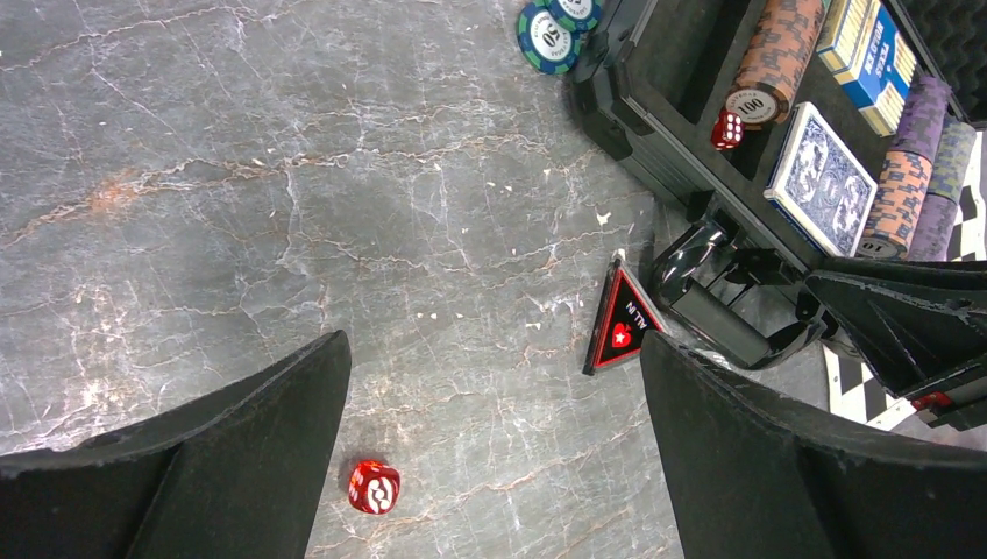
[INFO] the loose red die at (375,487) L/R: Left.
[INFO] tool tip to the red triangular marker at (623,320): 16.4 centimeters.
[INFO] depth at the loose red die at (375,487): 21.5 centimeters.
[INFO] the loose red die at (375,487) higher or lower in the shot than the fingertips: Lower.
